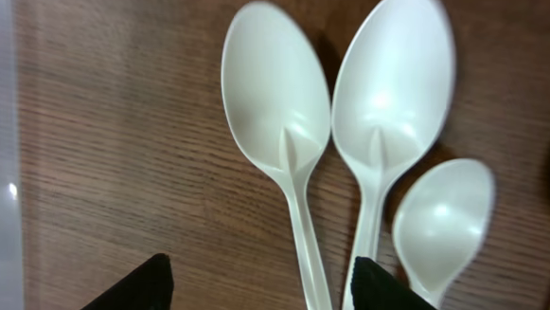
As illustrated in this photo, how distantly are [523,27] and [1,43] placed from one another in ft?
0.644

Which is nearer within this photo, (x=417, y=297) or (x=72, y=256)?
(x=417, y=297)

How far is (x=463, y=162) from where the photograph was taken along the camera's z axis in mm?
114

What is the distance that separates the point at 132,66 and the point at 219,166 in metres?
0.053

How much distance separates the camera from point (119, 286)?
6.9 cm

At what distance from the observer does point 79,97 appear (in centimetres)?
12.5

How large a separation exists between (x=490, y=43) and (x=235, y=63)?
89mm

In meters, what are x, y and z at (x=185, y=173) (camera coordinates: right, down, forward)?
(-0.039, 0.008, 0.131)

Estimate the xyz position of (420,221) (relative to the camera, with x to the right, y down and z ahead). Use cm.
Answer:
(5.7, 2.6, 12.2)

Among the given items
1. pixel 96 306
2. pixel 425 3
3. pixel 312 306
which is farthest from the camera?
pixel 312 306

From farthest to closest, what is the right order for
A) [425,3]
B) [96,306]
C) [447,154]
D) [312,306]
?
[312,306], [447,154], [425,3], [96,306]

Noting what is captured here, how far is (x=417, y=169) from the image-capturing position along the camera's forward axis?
0.122 meters

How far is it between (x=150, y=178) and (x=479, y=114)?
134 millimetres

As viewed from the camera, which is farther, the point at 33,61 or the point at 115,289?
the point at 33,61

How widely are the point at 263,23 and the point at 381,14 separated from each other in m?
0.039

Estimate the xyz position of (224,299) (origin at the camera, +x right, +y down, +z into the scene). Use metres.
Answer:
(-0.025, 0.071, 0.149)

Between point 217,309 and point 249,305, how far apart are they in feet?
0.056

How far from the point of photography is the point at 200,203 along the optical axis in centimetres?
13.5

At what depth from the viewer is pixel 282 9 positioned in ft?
0.362

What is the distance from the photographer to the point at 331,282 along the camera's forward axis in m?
0.141

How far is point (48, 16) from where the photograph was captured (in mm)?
117

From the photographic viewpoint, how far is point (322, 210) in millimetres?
131

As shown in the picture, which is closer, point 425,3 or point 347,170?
point 425,3
